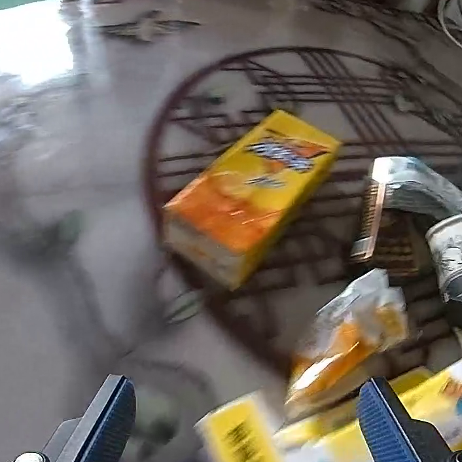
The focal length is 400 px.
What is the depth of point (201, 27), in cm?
42.3
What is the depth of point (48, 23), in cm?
39.8
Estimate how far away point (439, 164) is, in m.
0.35
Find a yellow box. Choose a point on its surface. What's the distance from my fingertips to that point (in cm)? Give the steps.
Where the fingertips would meet: at (243, 377), depth ≈ 13.1 cm
Yellow box: at (224, 222), depth ≈ 22.4 cm
Ahead = object depth - fingertip depth = 22.4 - 13.1 = 9.3 cm
Right of the fingertips ≈ -1.1 cm
Down from the fingertips ≈ -6.3 cm
Total distance = sqrt(ahead^2 + right^2 + down^2) = sqrt(9.3^2 + (-1.1)^2 + (-6.3)^2) = 11.3 cm
